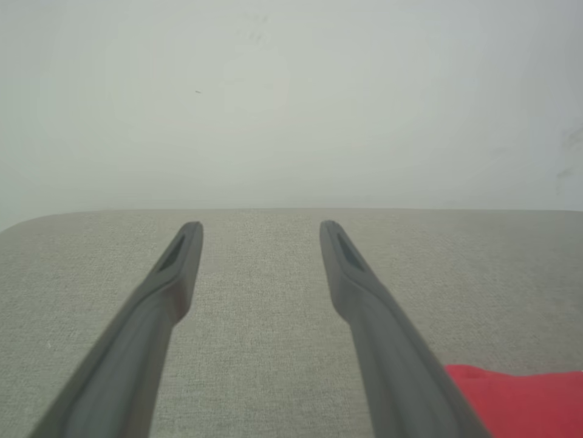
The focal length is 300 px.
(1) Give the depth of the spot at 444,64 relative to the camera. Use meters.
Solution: 0.567 meters
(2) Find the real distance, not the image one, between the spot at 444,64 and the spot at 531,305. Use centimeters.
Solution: 45.8 centimeters
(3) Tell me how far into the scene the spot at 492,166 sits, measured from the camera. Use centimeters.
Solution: 69.1 centimeters
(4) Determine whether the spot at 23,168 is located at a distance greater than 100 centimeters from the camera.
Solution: no
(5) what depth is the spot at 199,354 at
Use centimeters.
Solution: 23.8 centimeters
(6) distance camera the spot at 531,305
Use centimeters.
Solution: 31.8 centimeters
